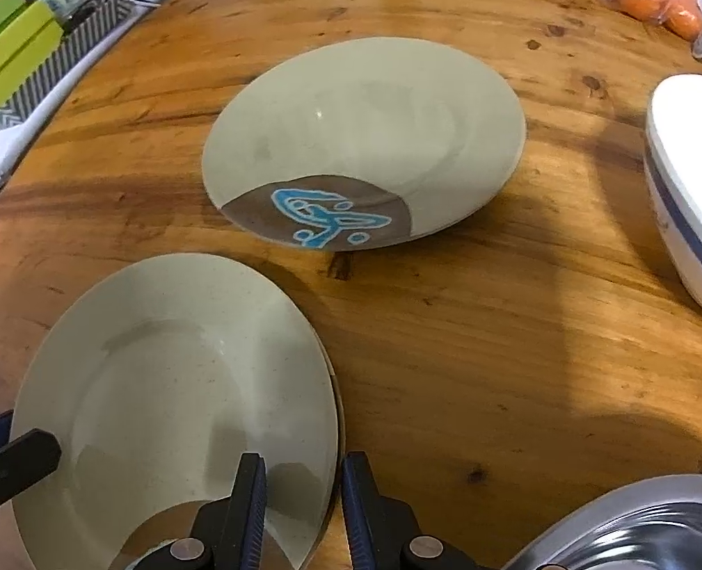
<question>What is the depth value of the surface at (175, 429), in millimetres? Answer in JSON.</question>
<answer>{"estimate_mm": 139}</answer>
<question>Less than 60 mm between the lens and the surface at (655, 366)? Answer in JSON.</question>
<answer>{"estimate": false}</answer>
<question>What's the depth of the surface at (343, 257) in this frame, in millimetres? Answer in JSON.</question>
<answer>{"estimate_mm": 173}</answer>
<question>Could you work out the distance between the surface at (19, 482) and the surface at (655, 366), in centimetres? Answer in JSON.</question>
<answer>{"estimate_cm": 24.2}</answer>
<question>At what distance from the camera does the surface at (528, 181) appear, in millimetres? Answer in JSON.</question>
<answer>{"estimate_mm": 175}</answer>
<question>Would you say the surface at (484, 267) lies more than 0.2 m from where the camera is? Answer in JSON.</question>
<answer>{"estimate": false}</answer>
